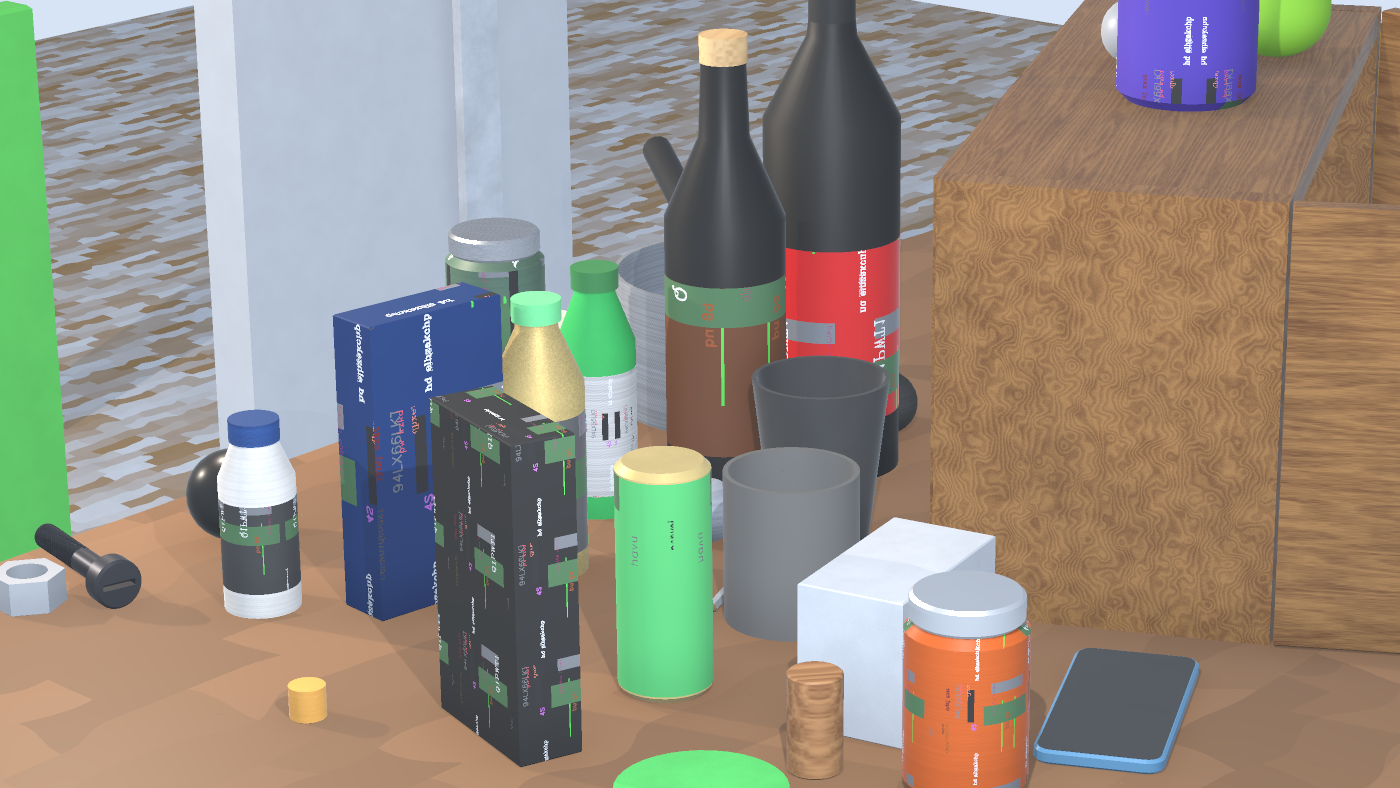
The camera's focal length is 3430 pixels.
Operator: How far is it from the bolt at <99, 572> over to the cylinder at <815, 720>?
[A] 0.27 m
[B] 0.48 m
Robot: B
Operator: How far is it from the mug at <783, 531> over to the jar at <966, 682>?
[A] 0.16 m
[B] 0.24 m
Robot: B
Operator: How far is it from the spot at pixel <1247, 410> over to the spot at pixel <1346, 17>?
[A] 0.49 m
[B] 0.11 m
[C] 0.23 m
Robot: A
